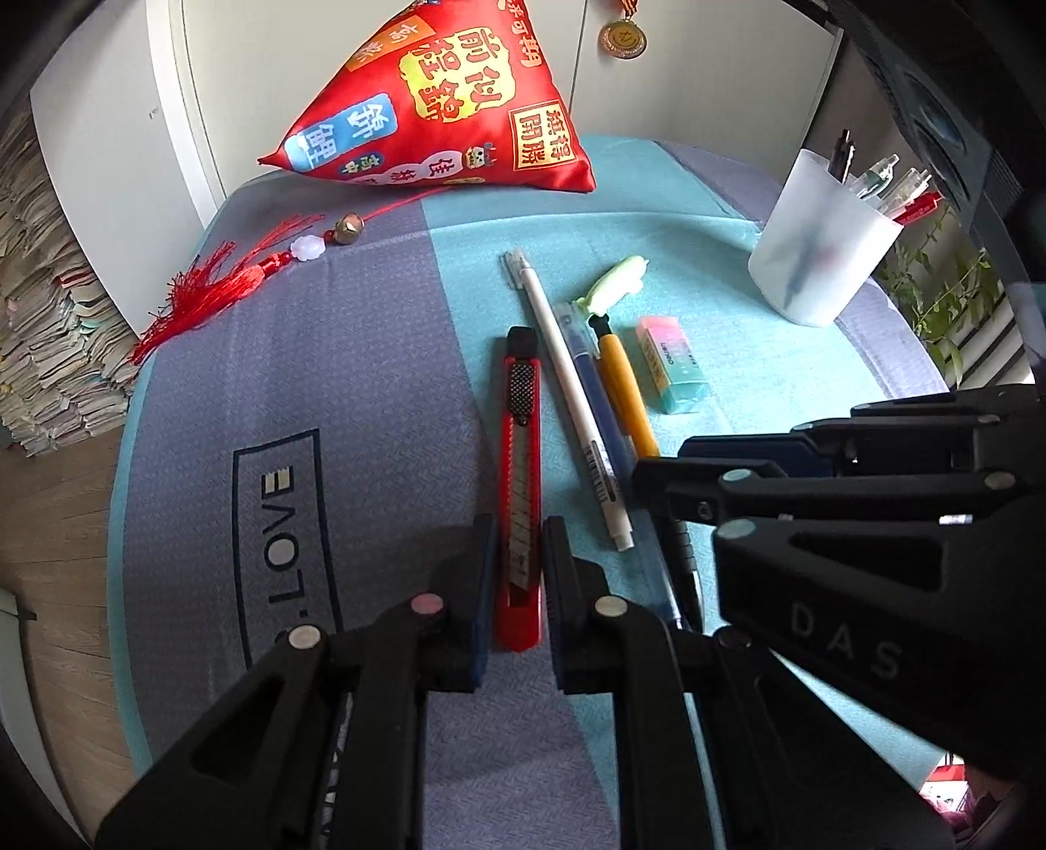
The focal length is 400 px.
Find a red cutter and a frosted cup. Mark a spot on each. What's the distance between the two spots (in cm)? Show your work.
Red cutter: pixel (517, 606), depth ≈ 11.0 cm
Frosted cup: pixel (822, 240), depth ≈ 15.6 cm
Gap in the image plane ≈ 22.5 cm
Depth gap = 15.6 − 11.0 = 4.6 cm
Total distance = √(gap in the image plane² + depth gap²) = √(22.5² + 4.6²) = 23.0 cm
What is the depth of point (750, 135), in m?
0.521
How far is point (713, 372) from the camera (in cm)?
17.2
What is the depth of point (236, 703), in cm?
4.3
